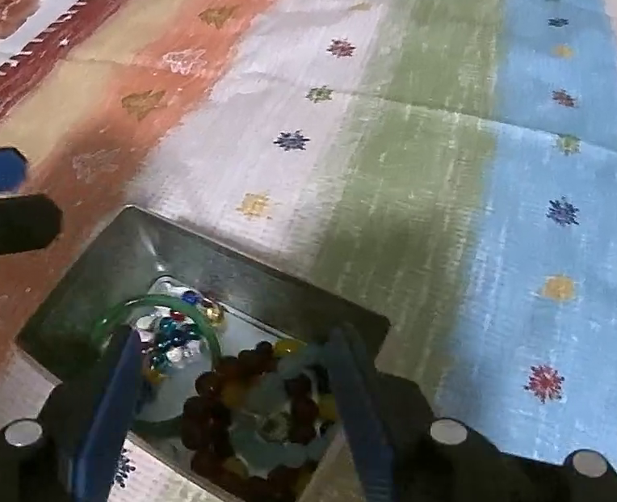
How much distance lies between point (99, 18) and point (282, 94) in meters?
0.269

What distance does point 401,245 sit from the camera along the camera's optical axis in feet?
0.957

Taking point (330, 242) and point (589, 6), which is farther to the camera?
point (589, 6)

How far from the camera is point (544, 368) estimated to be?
0.785 feet

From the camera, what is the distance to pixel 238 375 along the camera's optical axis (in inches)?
9.56

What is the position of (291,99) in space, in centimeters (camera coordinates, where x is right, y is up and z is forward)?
(-1.2, 11.5, 36.7)

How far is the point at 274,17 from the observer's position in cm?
43.2

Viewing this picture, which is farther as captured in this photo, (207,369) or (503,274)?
(503,274)

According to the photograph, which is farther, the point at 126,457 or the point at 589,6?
the point at 589,6

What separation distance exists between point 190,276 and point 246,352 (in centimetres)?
5.0

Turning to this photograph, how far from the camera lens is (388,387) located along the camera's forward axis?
0.100 meters

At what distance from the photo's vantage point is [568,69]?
36.6cm

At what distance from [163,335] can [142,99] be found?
221 millimetres

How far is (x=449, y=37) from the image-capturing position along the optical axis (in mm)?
398

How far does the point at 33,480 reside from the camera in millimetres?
66

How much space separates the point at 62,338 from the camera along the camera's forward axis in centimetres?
22.0

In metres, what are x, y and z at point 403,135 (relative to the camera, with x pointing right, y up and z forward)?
(0.068, 0.080, 0.339)

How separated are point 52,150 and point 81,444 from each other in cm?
34.5

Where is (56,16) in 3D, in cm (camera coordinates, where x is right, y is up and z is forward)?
(-29.4, 27.9, 48.8)

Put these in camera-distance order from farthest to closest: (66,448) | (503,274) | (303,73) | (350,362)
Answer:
(303,73) → (503,274) → (350,362) → (66,448)

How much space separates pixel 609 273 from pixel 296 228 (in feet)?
0.658

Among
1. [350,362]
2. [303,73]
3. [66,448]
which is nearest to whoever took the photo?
[66,448]

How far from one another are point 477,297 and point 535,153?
0.126 meters
